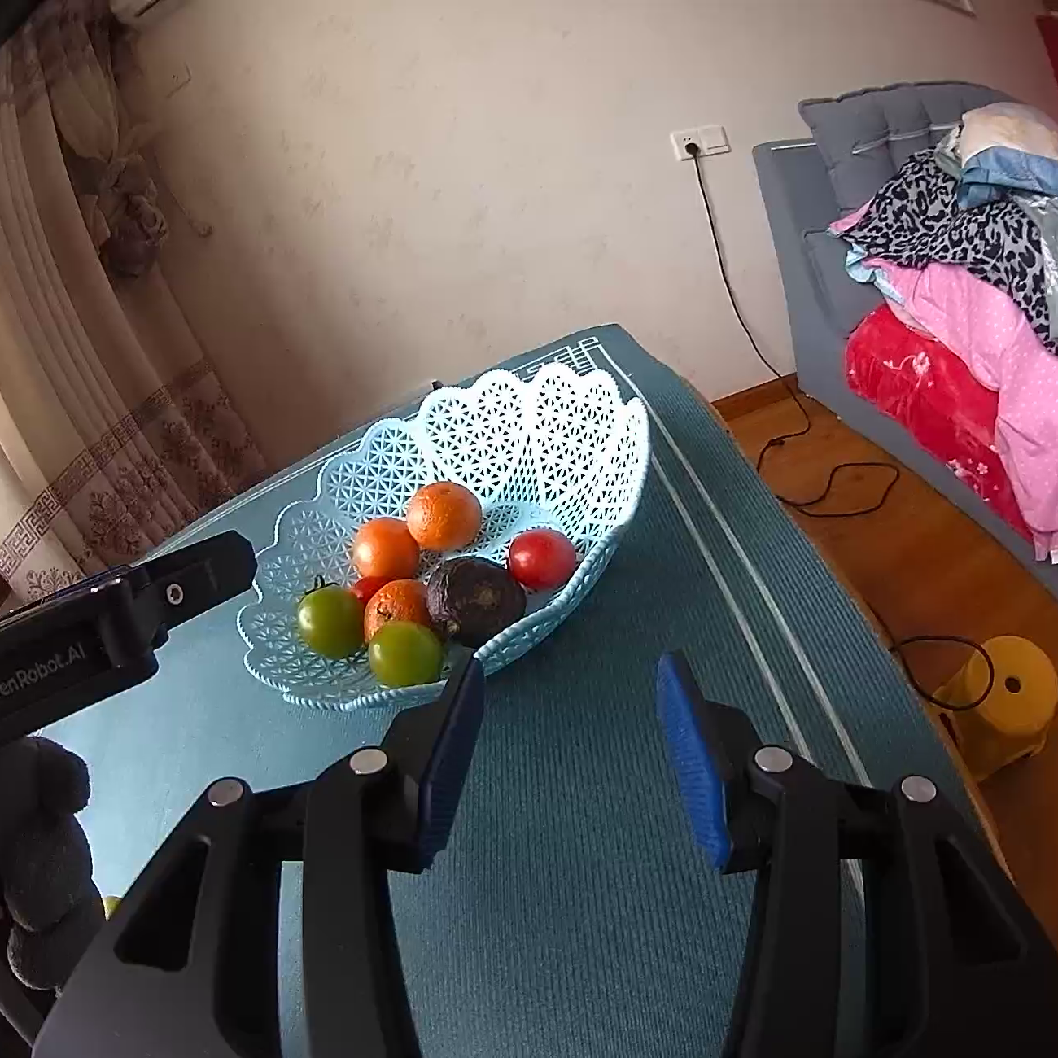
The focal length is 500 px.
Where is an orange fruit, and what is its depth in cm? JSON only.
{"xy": [442, 516], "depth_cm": 24.7}
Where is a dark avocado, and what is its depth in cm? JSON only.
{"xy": [474, 596], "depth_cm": 20.3}
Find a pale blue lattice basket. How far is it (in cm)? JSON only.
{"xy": [550, 449], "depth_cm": 28.0}
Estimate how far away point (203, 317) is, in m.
1.06
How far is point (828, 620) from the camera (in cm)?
17.6
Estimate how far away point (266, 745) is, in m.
0.22
